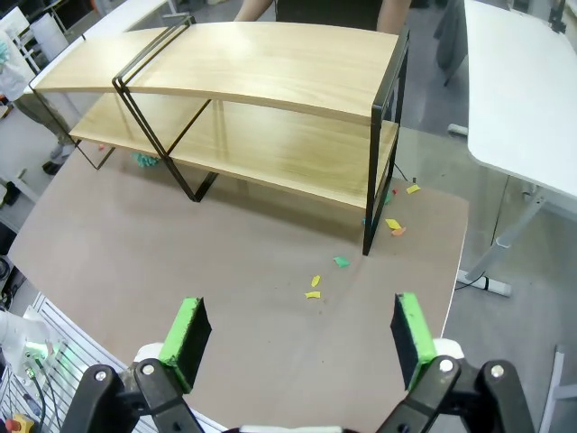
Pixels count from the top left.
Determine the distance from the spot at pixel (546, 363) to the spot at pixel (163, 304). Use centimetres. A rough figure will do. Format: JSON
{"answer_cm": 163}

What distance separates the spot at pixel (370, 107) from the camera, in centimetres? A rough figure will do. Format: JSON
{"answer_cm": 34}

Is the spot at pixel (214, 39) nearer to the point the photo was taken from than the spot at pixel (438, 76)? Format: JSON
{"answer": true}

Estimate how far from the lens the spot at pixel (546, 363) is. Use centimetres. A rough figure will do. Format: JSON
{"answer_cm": 109}

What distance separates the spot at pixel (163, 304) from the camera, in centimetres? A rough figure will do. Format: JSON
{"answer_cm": 63}

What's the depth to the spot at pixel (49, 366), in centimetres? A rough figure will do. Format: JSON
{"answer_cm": 71}

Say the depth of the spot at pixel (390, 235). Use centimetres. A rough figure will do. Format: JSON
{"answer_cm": 63}

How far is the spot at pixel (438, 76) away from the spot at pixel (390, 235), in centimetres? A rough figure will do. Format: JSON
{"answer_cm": 204}

